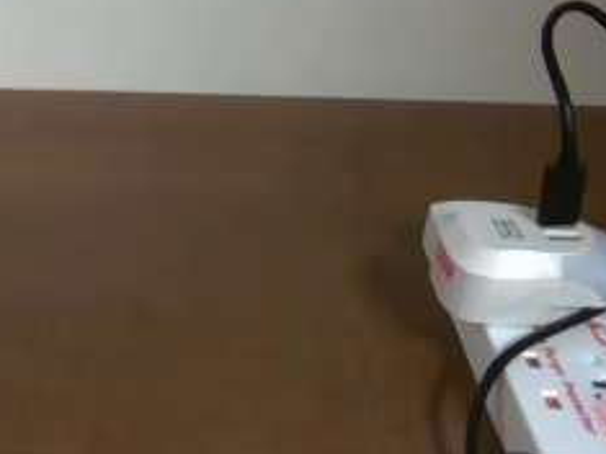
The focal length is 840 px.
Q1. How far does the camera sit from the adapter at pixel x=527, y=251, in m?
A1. Around 0.377 meters

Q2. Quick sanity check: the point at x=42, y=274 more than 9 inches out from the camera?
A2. Yes

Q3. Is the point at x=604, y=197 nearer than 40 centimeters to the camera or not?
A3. No

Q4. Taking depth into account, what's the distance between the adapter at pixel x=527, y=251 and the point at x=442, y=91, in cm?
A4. Around 29.6 centimeters

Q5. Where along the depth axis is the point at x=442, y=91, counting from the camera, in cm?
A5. Around 65.2 centimeters

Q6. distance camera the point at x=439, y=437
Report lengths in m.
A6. Around 0.359 meters

